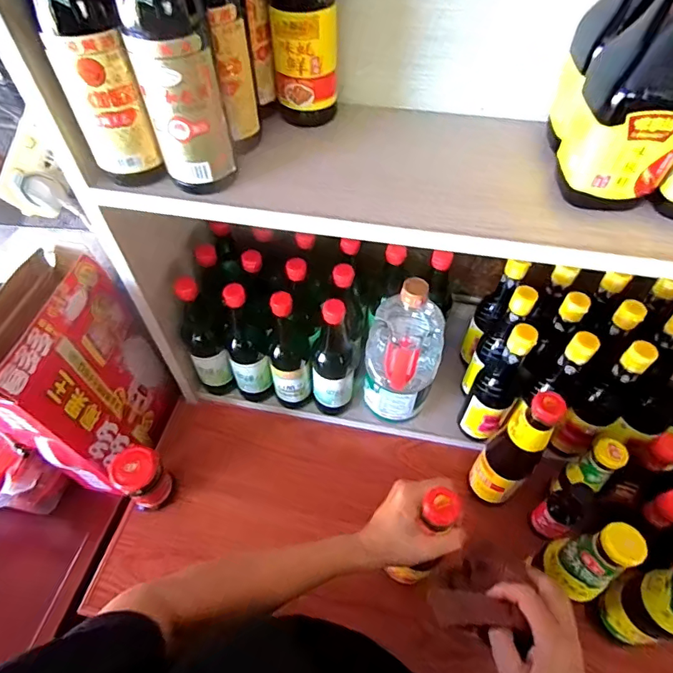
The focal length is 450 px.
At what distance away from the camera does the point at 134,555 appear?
0.711m

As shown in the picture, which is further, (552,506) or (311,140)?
(552,506)

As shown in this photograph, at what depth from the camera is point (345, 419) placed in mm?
802

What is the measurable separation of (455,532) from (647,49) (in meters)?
0.462

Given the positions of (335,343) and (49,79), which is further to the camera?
(335,343)

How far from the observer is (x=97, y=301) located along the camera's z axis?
0.610 metres

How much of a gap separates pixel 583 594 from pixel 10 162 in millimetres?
841

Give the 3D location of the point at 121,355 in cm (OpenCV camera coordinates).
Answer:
(-32.6, 2.9, 68.6)

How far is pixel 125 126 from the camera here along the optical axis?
1.356ft

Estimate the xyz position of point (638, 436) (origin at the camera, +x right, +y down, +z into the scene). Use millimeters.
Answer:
(427, 140, 638)

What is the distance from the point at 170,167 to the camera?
17.32 inches

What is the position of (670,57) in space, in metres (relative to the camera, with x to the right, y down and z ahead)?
(0.258, -0.215, 0.349)

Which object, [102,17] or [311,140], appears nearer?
[102,17]

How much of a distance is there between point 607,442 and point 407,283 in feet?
1.096

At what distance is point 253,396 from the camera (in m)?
0.812

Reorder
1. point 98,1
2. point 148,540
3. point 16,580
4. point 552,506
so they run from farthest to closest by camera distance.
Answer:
point 16,580
point 148,540
point 552,506
point 98,1

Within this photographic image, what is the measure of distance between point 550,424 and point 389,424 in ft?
1.076

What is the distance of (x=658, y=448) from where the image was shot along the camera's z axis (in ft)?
1.927

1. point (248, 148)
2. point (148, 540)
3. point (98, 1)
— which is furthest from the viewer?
point (148, 540)

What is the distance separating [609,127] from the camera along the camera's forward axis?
1.256ft

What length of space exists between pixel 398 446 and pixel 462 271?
323 mm

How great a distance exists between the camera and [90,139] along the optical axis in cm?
42.9

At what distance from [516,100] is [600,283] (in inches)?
12.08
